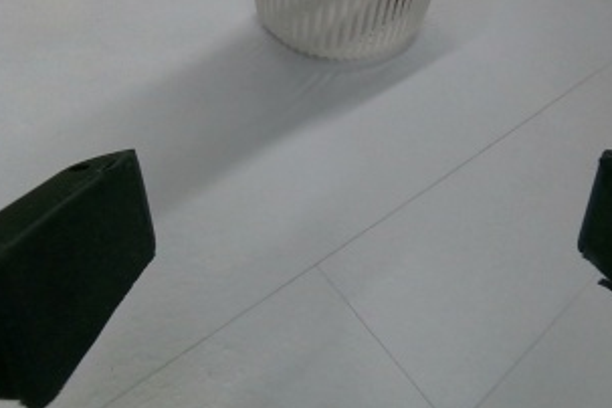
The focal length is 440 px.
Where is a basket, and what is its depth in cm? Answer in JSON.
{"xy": [348, 9], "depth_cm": 25.5}
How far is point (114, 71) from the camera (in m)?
0.257
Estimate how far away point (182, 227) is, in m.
0.211
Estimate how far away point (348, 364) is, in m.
0.189
